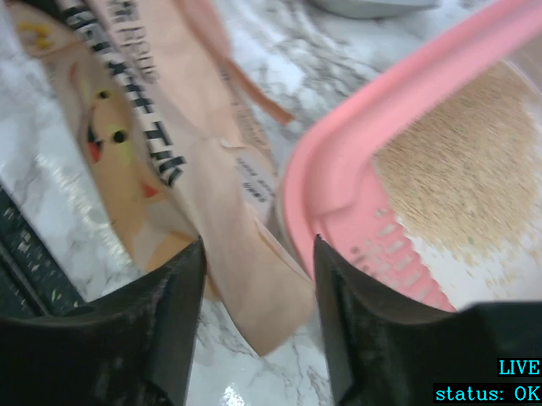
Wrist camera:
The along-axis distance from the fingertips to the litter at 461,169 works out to 156 mm.
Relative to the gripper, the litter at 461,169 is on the right.
